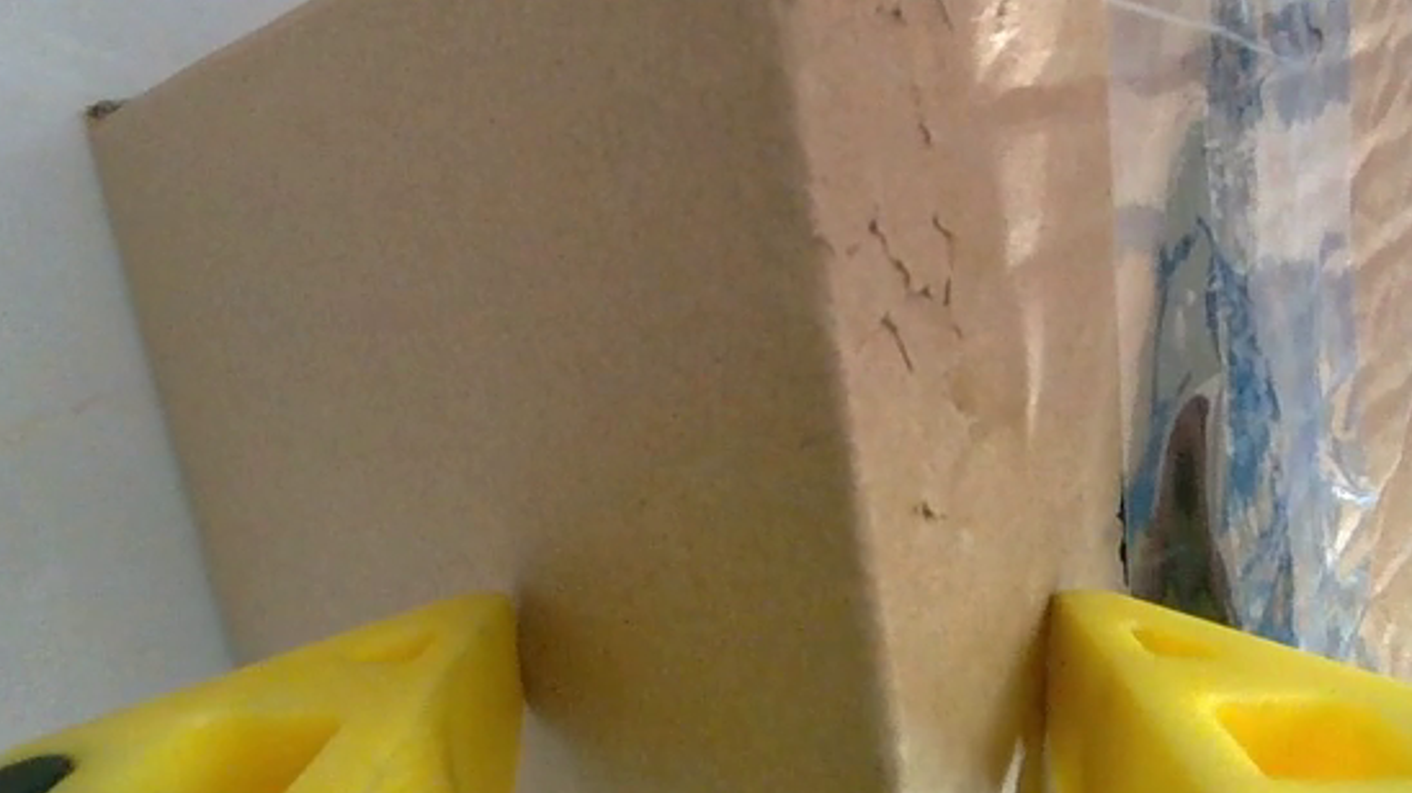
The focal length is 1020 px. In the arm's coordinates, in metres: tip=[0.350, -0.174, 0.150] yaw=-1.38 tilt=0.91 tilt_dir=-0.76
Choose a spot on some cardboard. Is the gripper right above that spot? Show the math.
Cardboard: pixel (627, 269)
Where the gripper would land: (781, 645)
Error right in the image ≈ -0.023 m
Error up in the image ≈ 0.034 m
Image right, in the arm's axes = (cos(yaw), sin(yaw)) = (cos(-1.38), sin(-1.38)) = (0.190, -0.982)
Image up, in the arm's axes = (-sin(yaw), cos(yaw)) = (0.982, 0.190)
Move = error right × image right + error up × image up = -0.023 × (0.190, -0.982) + 0.034 × (0.982, 0.190) = (0.029, 0.029) m
Goal = tip + move = (0.350, -0.174) + (0.029, 0.029) = (0.379, -0.145) m
Distance to move = √(0.029² + 0.029²) = 0.041 m
Lined up (within 0.02 m)? 0.041 ≥ 0.02, so no
